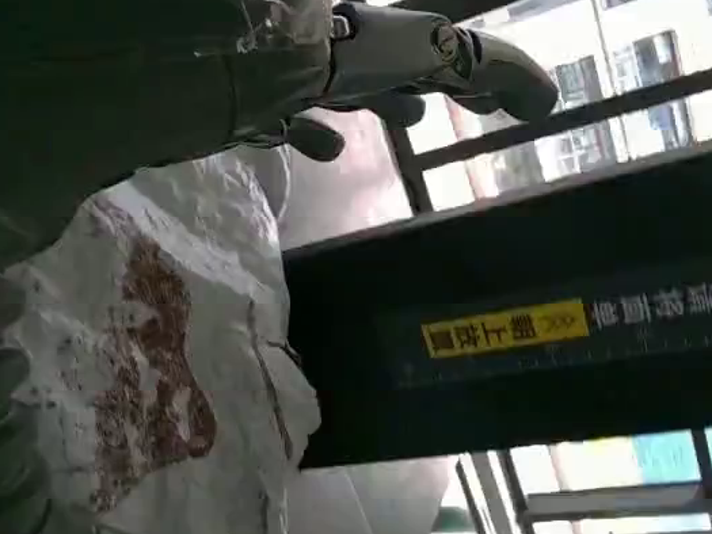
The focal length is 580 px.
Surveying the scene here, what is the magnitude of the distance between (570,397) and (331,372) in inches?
5.38

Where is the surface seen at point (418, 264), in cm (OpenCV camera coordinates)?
(3.3, -0.1, 30.4)

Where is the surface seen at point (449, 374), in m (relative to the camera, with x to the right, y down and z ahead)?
(0.051, 0.059, 0.314)

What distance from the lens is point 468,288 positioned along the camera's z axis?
0.29 meters

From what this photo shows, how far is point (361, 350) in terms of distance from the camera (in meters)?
0.33

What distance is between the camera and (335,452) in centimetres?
36.3

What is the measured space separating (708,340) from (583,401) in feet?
0.22

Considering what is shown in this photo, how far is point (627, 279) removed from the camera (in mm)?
261

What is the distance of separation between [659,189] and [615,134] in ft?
6.12

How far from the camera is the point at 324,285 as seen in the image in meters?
0.33

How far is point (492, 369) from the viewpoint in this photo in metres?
0.30

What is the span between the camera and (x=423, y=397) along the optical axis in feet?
1.07

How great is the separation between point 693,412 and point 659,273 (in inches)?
2.88

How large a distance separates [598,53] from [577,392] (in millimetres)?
1946

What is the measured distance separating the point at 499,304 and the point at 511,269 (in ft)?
0.07

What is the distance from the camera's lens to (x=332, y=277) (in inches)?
12.94

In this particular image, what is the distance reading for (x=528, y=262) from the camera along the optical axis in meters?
0.28

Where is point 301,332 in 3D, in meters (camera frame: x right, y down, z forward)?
(-0.031, 0.039, 0.349)
